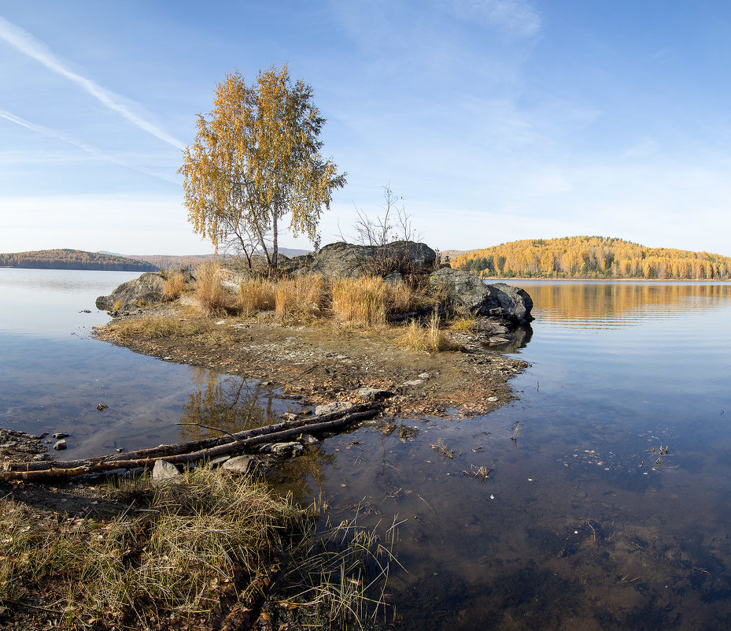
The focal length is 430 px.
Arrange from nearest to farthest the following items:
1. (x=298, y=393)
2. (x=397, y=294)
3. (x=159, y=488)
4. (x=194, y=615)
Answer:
(x=194, y=615), (x=159, y=488), (x=298, y=393), (x=397, y=294)

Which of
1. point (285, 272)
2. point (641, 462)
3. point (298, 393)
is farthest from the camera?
point (285, 272)

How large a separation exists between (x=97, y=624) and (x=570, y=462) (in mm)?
4197

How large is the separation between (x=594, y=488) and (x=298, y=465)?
282 cm

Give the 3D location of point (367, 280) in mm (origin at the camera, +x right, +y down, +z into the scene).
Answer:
(43, -965, 11617)

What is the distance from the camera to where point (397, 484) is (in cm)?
394

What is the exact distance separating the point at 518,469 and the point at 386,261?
9832 mm

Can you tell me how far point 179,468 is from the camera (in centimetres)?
399

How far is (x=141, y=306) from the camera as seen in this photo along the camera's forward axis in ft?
54.1

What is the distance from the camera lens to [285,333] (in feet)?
33.3

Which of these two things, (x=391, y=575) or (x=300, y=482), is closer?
(x=391, y=575)

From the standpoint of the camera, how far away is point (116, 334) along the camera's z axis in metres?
11.4

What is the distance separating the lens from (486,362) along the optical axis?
8312mm

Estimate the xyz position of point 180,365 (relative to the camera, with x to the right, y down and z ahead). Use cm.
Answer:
(-368, 100, 848)

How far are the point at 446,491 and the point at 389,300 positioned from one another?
7987mm

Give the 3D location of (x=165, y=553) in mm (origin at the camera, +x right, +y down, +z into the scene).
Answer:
(-1246, 1482, 2658)

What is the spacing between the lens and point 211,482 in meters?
3.56

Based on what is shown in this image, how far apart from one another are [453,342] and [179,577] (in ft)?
24.8

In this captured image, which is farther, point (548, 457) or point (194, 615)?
point (548, 457)

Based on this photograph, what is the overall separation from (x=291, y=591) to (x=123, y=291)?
19.4 meters

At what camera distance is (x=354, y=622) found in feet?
7.99

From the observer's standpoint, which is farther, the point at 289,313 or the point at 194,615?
the point at 289,313

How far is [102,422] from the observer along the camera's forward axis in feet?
17.7
